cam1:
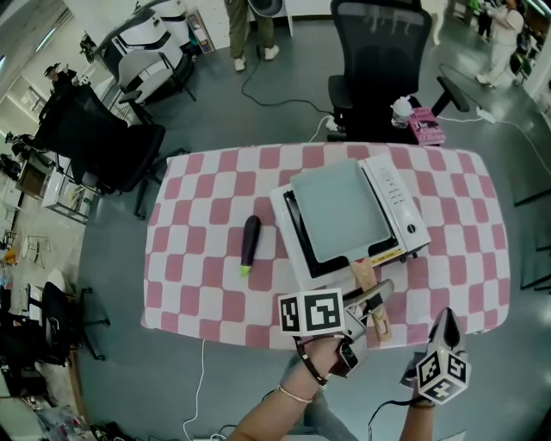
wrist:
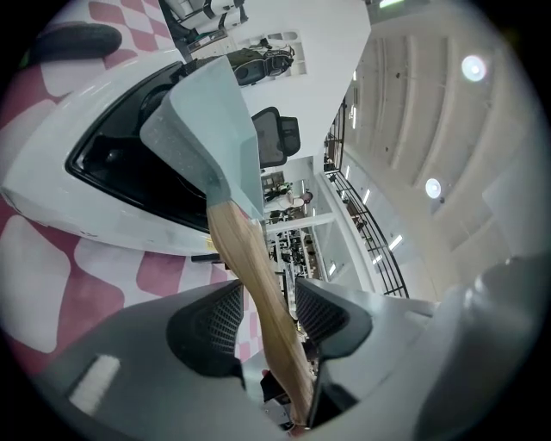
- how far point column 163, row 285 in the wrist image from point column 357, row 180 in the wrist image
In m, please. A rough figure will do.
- 8.4 m.
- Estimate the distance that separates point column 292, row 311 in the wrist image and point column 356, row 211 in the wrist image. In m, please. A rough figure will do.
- 4.1 m.
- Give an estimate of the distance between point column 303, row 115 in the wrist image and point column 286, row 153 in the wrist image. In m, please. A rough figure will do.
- 2.3 m.
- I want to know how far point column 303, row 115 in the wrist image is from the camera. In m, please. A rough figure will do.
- 2.5 m.
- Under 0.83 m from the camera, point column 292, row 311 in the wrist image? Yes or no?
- No.
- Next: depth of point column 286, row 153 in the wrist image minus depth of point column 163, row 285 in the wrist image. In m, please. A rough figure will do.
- 1.0 m.
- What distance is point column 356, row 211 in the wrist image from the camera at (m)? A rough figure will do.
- 4.2 m.
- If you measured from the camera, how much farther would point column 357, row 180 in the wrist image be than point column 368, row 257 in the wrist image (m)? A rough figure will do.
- 3.6 m.
